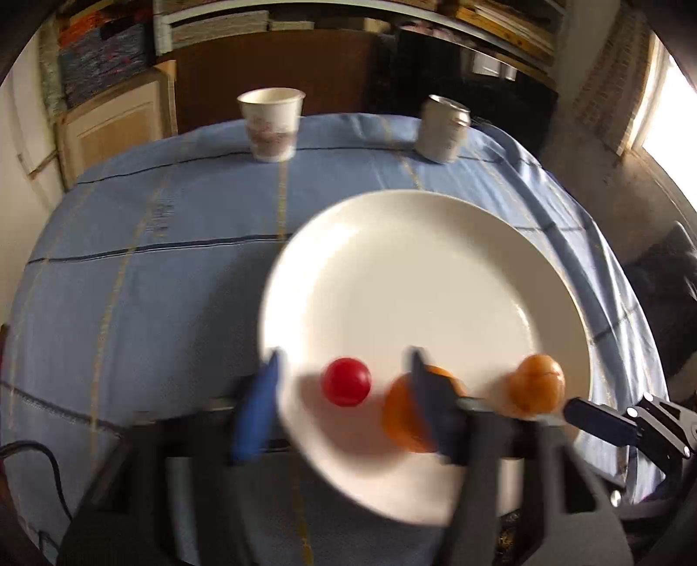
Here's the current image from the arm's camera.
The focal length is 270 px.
| estimated depth of the surface at (377,240) | 0.22 meters |
| depth to the surface at (219,271) | 0.20 meters |
| distance between the surface at (320,125) and the surface at (515,269) | 0.33 meters |
| the surface at (515,269) z distance from camera | 0.22 meters |
| farther item, the surface at (320,125) vs the surface at (349,263) | The surface at (320,125) |
